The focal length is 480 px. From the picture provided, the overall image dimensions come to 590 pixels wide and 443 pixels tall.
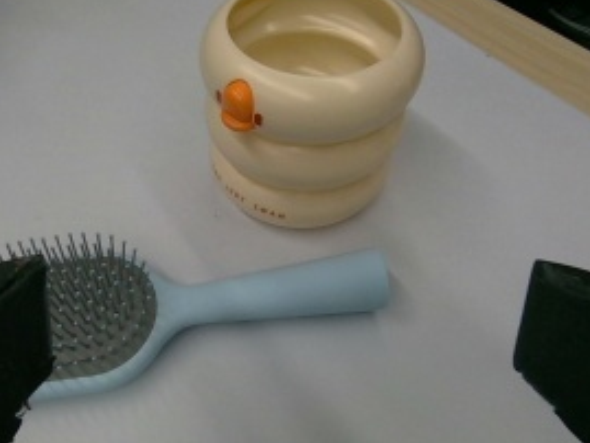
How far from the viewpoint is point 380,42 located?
24.6 cm

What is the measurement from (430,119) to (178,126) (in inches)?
6.63

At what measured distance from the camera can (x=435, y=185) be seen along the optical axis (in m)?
0.30

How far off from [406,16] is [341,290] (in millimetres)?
129

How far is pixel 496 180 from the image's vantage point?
1.004 ft

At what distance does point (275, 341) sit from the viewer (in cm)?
23.5

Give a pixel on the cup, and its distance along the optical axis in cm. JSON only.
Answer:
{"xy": [312, 95], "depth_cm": 19.7}

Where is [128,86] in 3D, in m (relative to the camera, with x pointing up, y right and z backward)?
(0.097, -0.120, -0.333)

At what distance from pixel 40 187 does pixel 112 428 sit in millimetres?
155

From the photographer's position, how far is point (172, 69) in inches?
13.67

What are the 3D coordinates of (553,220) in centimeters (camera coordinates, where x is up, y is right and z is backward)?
(0.0, 14.6, -29.2)

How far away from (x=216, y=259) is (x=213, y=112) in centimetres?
7.9

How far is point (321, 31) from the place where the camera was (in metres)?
0.26

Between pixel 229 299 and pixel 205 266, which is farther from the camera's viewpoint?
pixel 205 266

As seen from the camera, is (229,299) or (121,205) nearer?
(229,299)

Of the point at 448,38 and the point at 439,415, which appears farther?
the point at 448,38

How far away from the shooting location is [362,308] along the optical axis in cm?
23.7

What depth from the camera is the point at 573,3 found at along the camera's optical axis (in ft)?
5.17

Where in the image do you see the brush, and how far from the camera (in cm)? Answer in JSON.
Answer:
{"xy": [189, 305], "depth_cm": 22.7}
